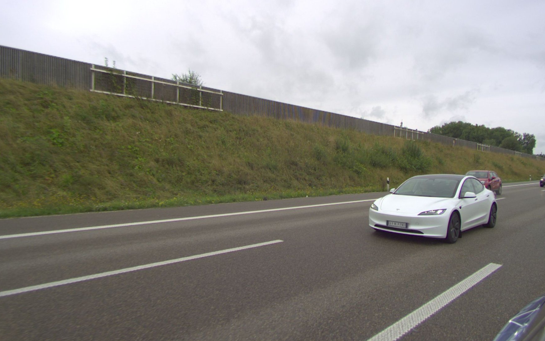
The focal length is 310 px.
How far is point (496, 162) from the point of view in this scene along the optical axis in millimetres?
63705

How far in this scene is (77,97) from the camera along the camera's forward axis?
1905 cm

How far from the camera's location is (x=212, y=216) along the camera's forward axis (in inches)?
375

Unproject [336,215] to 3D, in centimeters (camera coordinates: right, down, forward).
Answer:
(207, 141, 1003)

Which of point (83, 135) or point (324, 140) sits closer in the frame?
point (83, 135)

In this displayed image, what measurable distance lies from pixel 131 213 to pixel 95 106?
12428 millimetres

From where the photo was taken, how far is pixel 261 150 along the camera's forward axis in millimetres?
24037

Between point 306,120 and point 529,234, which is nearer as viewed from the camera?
point 529,234

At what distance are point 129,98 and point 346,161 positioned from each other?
19.1 metres

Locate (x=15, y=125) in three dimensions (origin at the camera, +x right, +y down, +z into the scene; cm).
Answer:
(-1269, -214, 1512)

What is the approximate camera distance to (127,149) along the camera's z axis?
1745 centimetres

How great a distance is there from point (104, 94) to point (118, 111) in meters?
2.86

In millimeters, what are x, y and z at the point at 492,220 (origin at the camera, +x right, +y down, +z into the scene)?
(5895, 1300, 8289)

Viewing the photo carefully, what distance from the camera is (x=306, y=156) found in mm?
26652

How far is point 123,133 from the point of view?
720 inches

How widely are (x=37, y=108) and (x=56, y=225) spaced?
12.4 meters

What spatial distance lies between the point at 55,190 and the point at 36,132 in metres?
4.51

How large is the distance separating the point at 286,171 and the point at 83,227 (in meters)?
16.2

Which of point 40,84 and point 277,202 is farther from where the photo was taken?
point 40,84

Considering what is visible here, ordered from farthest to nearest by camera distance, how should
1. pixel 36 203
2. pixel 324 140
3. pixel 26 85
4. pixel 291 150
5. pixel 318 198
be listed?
pixel 324 140 → pixel 291 150 → pixel 26 85 → pixel 318 198 → pixel 36 203

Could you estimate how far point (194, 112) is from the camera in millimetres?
24388

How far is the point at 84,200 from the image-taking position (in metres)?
11.5

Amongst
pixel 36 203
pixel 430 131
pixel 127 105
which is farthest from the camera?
pixel 430 131
